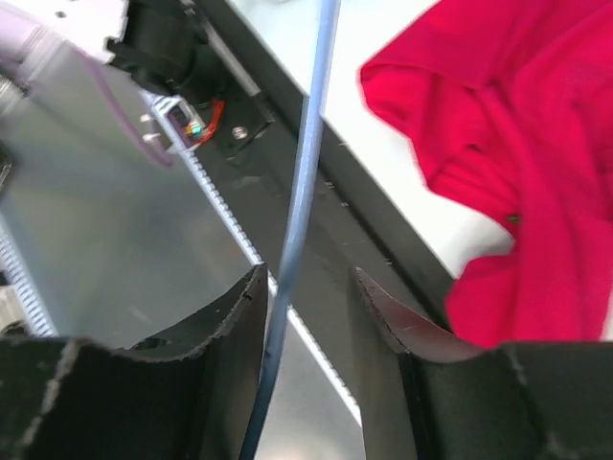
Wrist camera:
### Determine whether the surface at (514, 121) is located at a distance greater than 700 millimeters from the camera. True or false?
false

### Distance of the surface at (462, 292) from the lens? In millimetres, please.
328

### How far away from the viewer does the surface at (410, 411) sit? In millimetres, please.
61

